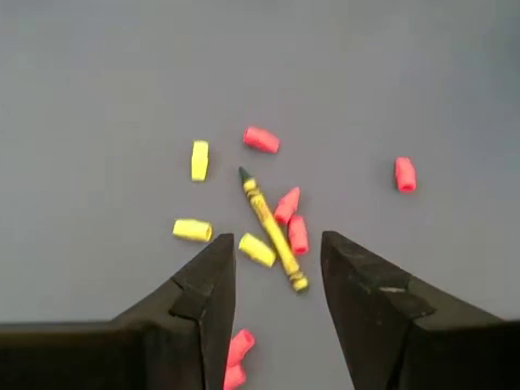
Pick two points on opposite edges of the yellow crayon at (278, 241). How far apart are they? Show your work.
True size ≈ 9.0 cm
Edge pixels: (240, 166), (303, 289)
Size in the image = √((303 - 240)² + (289 - 166)²) = 138 px
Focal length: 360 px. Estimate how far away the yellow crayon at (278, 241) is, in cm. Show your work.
Depth = focal length × true size / size in the image = 360 × 9.0 / 138 = 23.5 cm
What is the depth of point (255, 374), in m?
0.207
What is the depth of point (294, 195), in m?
0.234
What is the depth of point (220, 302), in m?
0.079
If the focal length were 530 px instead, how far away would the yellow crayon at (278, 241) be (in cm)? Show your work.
Depth = focal length × true size / size in the image = 530 × 9.0 / 138 = 34.6 cm
